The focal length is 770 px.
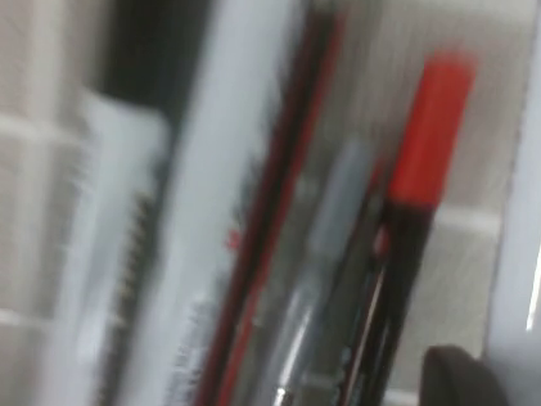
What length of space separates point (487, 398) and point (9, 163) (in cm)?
11.0

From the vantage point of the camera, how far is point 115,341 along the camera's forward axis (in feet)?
0.494

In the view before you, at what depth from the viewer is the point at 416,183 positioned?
0.497 ft

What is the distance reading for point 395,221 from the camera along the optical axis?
0.154 meters

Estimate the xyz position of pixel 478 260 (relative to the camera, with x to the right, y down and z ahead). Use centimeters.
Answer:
(4.4, 1.2, 16.7)

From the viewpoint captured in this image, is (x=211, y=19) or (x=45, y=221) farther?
(x=45, y=221)

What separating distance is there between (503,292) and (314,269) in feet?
0.181

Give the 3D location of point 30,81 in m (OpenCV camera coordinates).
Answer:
(-0.049, -0.025, 0.158)

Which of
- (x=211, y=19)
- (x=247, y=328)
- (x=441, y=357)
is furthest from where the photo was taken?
(x=247, y=328)

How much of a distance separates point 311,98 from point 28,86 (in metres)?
0.057

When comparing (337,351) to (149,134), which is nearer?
(149,134)

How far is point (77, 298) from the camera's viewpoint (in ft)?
0.507

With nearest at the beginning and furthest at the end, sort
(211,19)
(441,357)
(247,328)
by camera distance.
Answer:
1. (441,357)
2. (211,19)
3. (247,328)

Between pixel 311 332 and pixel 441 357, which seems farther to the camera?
pixel 311 332

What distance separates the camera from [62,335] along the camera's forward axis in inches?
6.31

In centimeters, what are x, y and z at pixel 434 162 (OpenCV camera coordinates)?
(3.1, -0.8, 15.1)

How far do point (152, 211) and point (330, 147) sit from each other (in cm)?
4.0

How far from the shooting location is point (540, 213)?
0.111 m

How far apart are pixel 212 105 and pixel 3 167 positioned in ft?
0.165

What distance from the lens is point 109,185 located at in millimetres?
146

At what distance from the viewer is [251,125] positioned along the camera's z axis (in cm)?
14.3

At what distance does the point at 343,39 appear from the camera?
157 millimetres

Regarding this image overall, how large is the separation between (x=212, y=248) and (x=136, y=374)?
30 millimetres
